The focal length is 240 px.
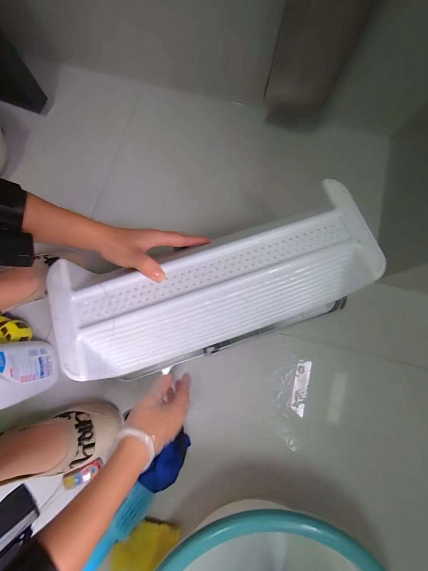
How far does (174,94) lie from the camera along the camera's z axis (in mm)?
581

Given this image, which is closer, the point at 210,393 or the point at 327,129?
the point at 210,393

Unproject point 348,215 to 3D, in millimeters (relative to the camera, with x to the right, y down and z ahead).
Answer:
(179, -94, 325)

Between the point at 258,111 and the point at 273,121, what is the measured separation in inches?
1.69

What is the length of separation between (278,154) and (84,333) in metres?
0.636

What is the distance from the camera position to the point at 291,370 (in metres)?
0.469

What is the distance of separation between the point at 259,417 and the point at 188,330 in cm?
24.7

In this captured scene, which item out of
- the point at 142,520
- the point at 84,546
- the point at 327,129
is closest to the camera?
the point at 84,546

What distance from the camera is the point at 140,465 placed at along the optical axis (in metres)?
0.283

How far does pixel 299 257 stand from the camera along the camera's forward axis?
31.0 cm

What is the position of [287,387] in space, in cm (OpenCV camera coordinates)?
(13.9, 19.4, 46.2)

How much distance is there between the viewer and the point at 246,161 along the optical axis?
2.238ft

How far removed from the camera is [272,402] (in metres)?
0.455

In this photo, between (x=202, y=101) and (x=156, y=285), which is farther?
(x=202, y=101)

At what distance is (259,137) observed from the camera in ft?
2.038

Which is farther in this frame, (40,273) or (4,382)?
(40,273)

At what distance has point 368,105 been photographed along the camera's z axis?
52.6 centimetres

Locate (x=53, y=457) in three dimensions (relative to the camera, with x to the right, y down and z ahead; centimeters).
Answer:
(-25.6, 27.4, 38.8)

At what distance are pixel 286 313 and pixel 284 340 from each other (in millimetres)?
119

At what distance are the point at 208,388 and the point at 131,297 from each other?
266 millimetres

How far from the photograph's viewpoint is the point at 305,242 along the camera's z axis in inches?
12.58

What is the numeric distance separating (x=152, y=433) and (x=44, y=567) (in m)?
0.127

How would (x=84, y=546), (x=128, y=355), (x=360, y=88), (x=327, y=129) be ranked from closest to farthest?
(x=84, y=546) → (x=128, y=355) → (x=360, y=88) → (x=327, y=129)
